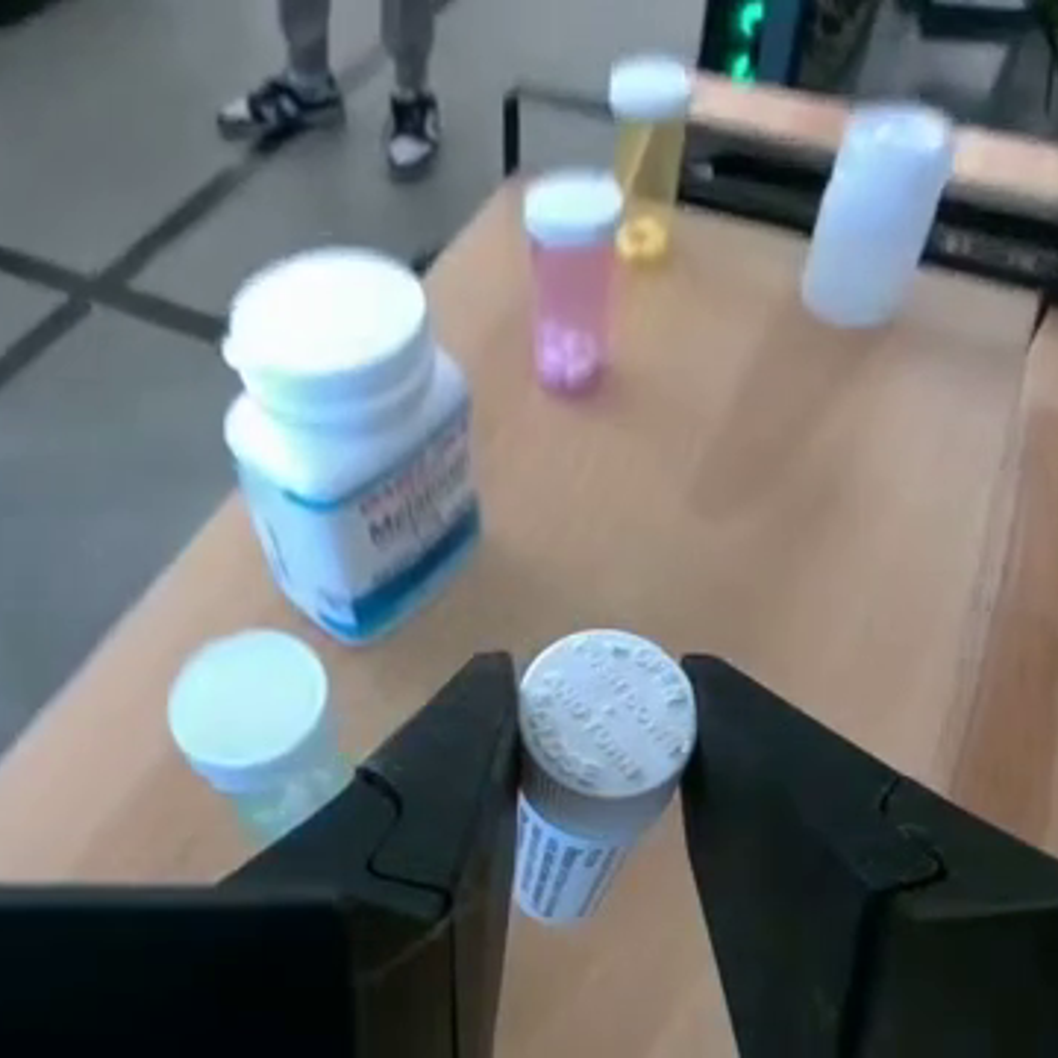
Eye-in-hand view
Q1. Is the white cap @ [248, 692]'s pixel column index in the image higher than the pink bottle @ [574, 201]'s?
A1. No.

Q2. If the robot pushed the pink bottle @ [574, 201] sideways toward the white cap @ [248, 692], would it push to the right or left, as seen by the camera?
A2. Left.

